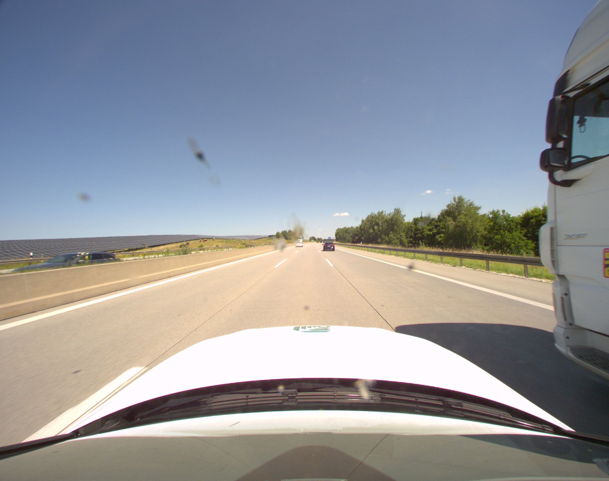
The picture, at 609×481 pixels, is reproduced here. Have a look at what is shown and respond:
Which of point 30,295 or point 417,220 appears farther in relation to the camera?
point 417,220

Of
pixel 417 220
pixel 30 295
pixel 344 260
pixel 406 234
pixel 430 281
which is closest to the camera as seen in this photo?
pixel 30 295

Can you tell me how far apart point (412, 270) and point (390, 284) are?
4.38m

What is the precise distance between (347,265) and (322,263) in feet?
6.79

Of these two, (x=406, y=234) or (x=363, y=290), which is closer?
(x=363, y=290)

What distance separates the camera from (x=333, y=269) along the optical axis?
40.3 feet

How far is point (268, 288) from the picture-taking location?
740 centimetres

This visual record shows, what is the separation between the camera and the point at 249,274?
10.5 m

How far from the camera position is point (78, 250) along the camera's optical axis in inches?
2226

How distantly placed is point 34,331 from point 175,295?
9.16 feet

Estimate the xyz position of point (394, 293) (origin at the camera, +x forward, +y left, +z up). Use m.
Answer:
(6.40, -2.42, -1.51)

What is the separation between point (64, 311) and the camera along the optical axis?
5.25 meters

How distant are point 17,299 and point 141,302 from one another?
227 centimetres

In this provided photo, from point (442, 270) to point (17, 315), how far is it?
1410 centimetres

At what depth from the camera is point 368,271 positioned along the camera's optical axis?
1132 centimetres

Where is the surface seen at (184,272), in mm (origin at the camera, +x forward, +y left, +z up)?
(11338, 6204, -1627)

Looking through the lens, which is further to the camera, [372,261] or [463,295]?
[372,261]

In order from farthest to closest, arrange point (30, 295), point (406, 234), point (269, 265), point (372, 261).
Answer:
point (406, 234) → point (372, 261) → point (269, 265) → point (30, 295)

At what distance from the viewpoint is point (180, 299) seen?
6112 mm

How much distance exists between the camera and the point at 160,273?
9.66m

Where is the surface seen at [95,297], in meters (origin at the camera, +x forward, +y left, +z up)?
(6.54, 6.12, -1.65)

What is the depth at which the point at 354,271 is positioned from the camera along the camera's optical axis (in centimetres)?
1117

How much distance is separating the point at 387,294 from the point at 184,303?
5389 mm
